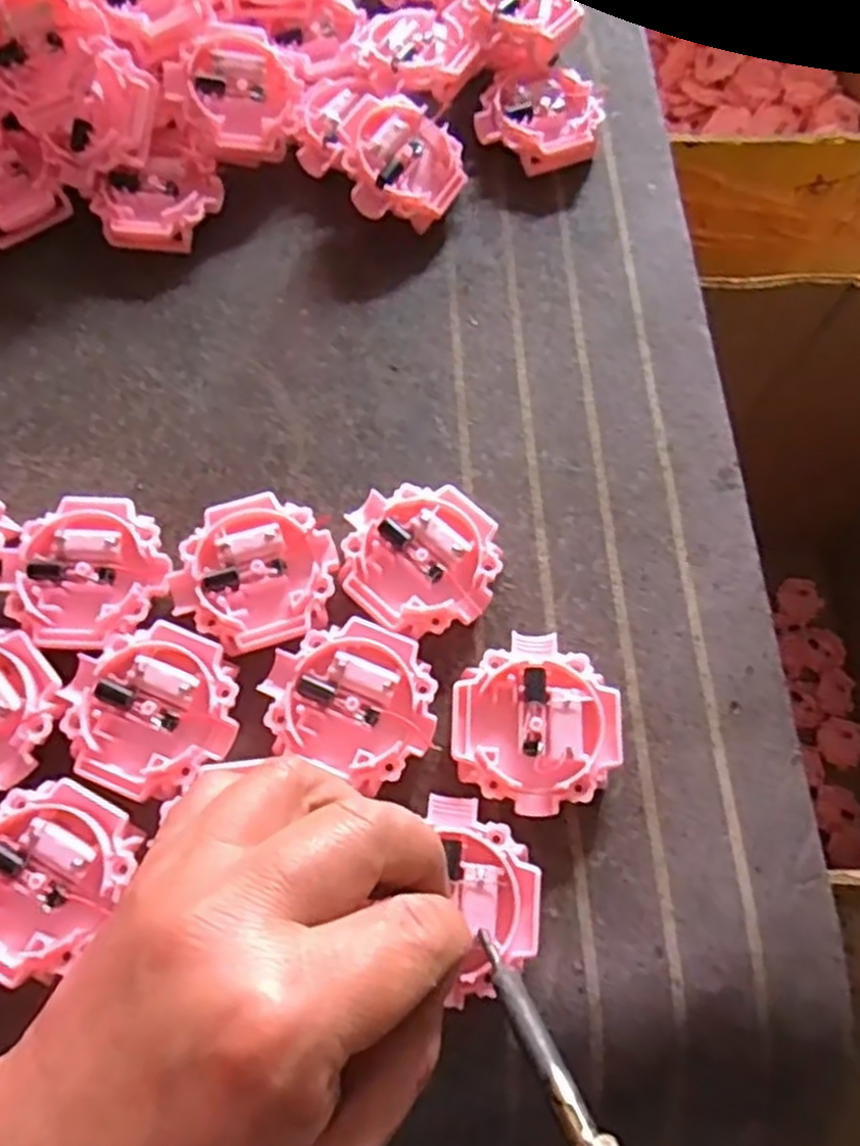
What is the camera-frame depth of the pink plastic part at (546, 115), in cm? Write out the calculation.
Edges: (473, 120), (605, 120)
Physical size across the view ≈ 5.8 cm
Apparent size = 605 - 473 = 132 px
Focal length ≈ 780 px
Distance from the camera = focal length × physical size / apparent size = 780 × 5.8 / 132 = 34.3 cm
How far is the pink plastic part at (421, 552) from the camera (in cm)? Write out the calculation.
Edges: (340, 566), (503, 566)
Physical size across the view ≈ 5.6 cm
Apparent size = 503 - 340 = 163 px
Distance from the camera = focal length × physical size / apparent size = 780 × 5.6 / 163 = 26.8 cm
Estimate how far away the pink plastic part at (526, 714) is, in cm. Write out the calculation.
Edges: (536, 636), (536, 818)
Physical size across the view ≈ 5.8 cm
Apparent size = 818 - 636 = 182 px
Distance from the camera = focal length × physical size / apparent size = 780 × 5.8 / 182 = 24.9 cm
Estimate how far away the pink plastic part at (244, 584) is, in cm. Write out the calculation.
Edges: (169, 582), (334, 582)
Physical size across the view ≈ 5.6 cm
Apparent size = 334 - 169 = 165 px
Distance from the camera = focal length × physical size / apparent size = 780 × 5.6 / 165 = 26.5 cm
